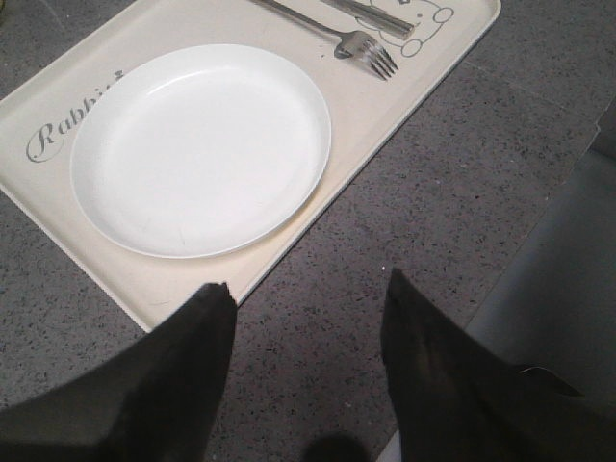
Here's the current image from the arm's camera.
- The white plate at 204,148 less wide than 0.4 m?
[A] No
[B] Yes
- B
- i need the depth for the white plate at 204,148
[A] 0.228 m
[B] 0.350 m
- B
